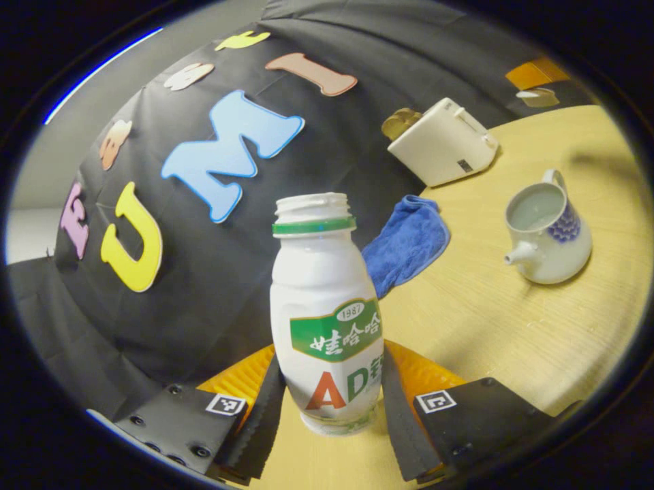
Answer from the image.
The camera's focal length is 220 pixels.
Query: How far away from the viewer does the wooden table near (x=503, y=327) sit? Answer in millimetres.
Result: ~136mm.
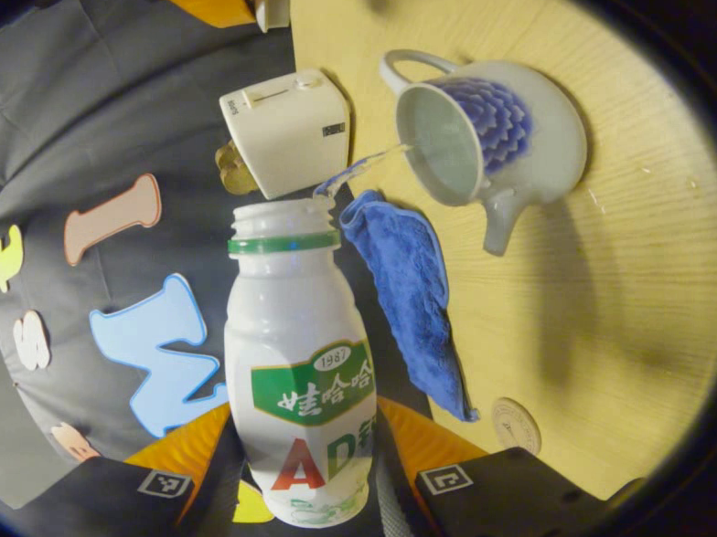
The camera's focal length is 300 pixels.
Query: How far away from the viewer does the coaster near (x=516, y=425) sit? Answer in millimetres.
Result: ~232mm.
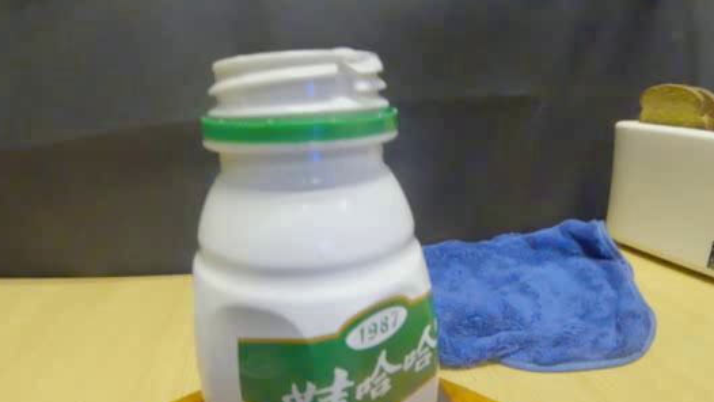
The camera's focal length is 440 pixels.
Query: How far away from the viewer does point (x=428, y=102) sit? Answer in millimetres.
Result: ~455mm.
